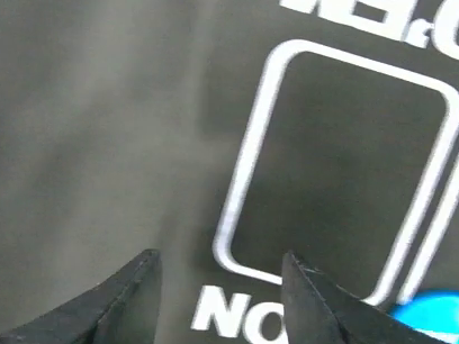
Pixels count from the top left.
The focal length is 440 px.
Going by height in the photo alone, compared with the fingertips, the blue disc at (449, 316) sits lower.
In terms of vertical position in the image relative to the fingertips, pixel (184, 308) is further down.
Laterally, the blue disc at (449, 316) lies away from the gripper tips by 9.1 centimetres to the right.
